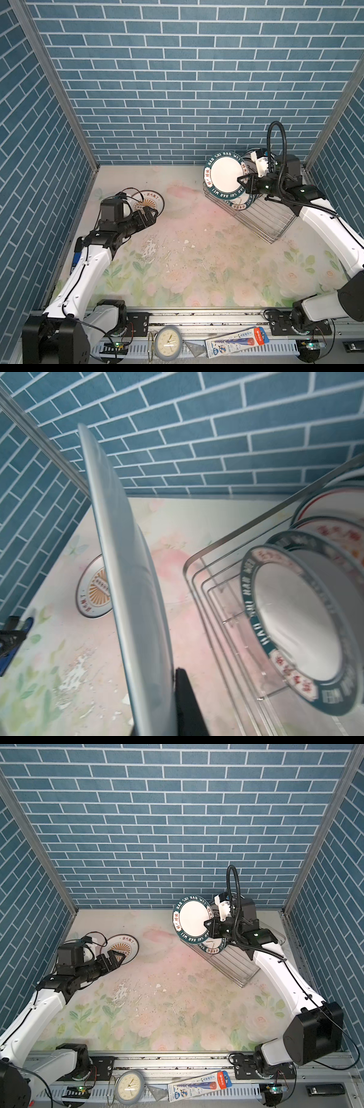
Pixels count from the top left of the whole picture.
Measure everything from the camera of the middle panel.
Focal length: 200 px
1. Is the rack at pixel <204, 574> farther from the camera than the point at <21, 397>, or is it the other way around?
the point at <21, 397>
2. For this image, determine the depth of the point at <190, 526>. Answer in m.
around 0.52 metres
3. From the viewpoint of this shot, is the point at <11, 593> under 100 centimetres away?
yes
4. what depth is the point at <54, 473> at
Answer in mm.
around 699 millimetres
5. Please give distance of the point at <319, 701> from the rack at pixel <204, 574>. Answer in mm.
around 260 millimetres
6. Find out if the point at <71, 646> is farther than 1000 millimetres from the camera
no
